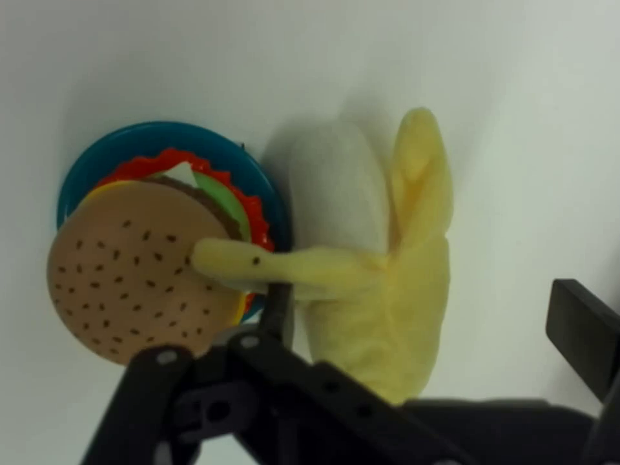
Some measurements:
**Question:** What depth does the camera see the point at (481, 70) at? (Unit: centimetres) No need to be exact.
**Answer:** 20 centimetres from the camera.

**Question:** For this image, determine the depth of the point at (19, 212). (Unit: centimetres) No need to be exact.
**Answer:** Depth: 22 centimetres.

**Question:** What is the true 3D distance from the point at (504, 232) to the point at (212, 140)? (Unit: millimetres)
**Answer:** About 139 millimetres apart.

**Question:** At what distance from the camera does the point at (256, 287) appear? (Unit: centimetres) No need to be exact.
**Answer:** It's 15 centimetres away.

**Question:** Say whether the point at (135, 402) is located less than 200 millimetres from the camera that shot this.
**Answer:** Yes.

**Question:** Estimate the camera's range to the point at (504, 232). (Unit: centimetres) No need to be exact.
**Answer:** The camera is 22 centimetres from the point at (504, 232).

